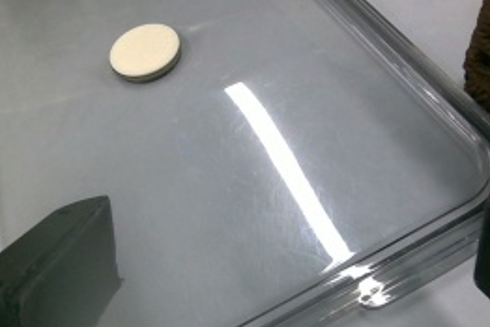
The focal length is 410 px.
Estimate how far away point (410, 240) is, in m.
0.134
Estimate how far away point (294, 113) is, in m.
0.169
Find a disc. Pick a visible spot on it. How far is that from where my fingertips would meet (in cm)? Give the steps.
Where the fingertips would meet: pixel (291, 209), depth ≈ 11.2 cm
Disc: pixel (146, 51), depth ≈ 19.4 cm
Forward = object depth − fingertip depth = 19.4 − 11.2 = 8.2 cm
Right of the fingertips ≈ -6.3 cm
Down from the fingertips ≈ -7.1 cm
Total distance = √(forward² + right² + down²) = √(8.2² + (-6.3)² + (-7.1)²) = 12.5 cm
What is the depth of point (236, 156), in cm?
16.3
